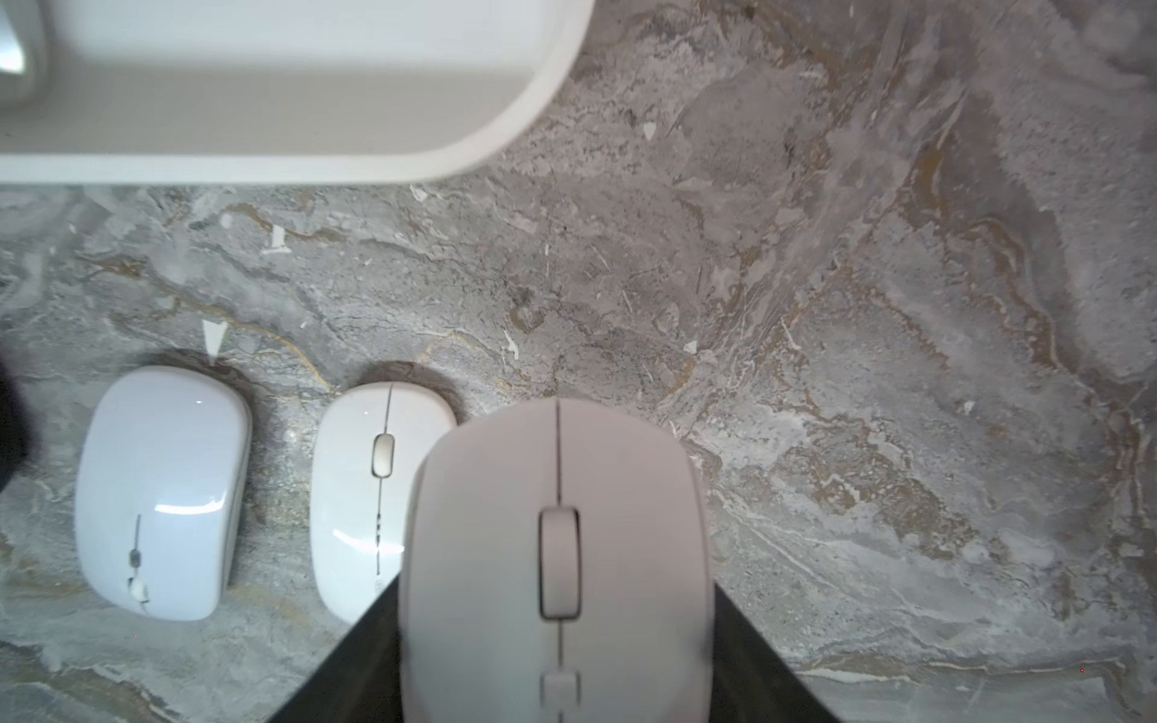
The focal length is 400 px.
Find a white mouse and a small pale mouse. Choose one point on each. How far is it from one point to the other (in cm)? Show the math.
White mouse: pixel (166, 443), depth ≈ 16.1 cm
Small pale mouse: pixel (556, 593), depth ≈ 6.5 cm
Gap across the image ≈ 15.5 cm
Depth gap = 16.1 − 6.5 = 9.6 cm
Total distance = √(gap across the image² + depth gap²) = √(15.5² + 9.6²) = 18.2 cm
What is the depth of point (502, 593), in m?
0.066
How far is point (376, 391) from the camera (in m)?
0.166
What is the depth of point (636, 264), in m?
0.175
